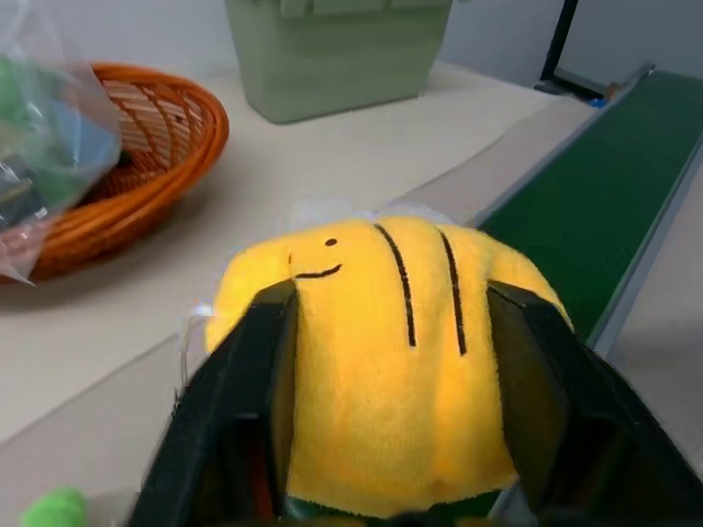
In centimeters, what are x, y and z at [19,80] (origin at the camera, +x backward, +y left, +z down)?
(-24.3, 19.0, -10.6)

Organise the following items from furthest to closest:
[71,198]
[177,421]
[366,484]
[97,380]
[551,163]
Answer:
[551,163] → [71,198] → [97,380] → [366,484] → [177,421]

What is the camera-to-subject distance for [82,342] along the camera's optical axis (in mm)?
243

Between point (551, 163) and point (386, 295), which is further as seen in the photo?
point (551, 163)

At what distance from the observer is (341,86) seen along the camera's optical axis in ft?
1.59

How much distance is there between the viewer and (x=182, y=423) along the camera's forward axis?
6.3cm

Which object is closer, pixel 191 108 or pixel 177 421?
pixel 177 421

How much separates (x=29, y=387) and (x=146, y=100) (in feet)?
0.84

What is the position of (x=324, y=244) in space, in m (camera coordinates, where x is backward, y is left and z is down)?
(-0.112, 0.007, -0.005)

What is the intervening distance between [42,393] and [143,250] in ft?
0.37

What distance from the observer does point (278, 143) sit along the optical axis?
44.2 centimetres

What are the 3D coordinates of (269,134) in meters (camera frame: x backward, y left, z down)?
(-0.457, 0.086, -0.139)

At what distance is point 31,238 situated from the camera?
22.6cm

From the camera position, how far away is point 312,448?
0.283ft

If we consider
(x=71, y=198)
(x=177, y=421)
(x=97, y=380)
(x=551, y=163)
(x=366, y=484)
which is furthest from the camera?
(x=551, y=163)

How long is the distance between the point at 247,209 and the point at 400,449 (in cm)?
29.0

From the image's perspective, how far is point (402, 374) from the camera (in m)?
0.09

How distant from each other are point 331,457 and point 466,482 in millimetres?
28

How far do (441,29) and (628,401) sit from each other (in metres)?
0.55

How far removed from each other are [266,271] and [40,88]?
9.53 inches

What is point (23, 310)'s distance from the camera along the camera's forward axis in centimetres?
25.7

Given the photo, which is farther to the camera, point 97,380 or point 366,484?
point 97,380

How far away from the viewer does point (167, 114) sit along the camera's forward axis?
365mm
